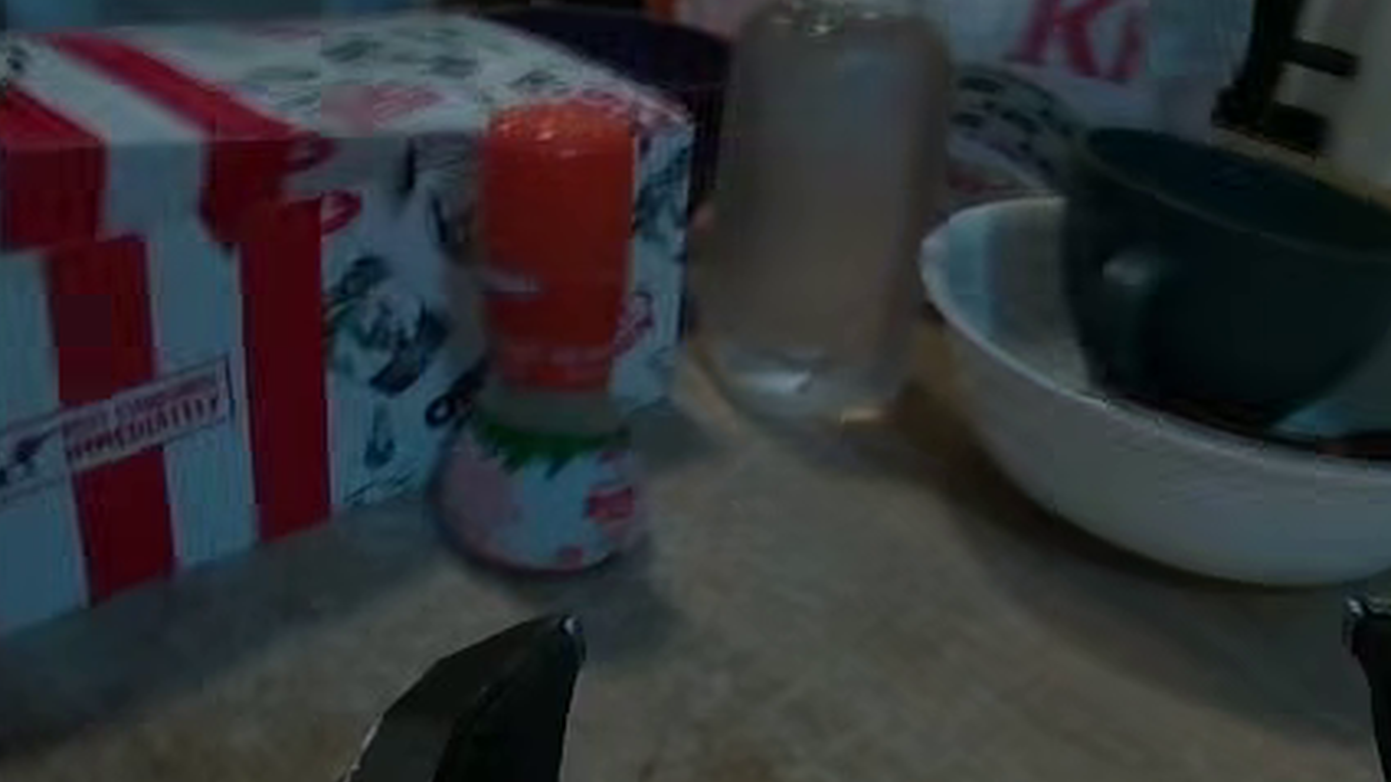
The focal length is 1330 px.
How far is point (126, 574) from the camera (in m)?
0.297
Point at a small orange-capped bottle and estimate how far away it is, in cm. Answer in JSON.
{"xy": [548, 338], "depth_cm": 30.8}
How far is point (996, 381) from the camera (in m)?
0.353
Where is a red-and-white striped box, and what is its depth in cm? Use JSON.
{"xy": [162, 286], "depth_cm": 28.0}
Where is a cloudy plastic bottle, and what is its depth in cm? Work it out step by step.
Location: (826, 158)
Edges: (721, 136), (939, 178)
Size in pixels = sqrt((939 - 721)^2 + (178 - 136)^2) = 222 px
True size: about 6.5 cm
Depth = focal length * true size / size in pixels = 1330 * 6.5 / 222 = 38.9 cm
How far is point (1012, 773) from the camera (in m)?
0.289
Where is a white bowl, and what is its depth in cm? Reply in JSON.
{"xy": [1222, 505], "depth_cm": 33.1}
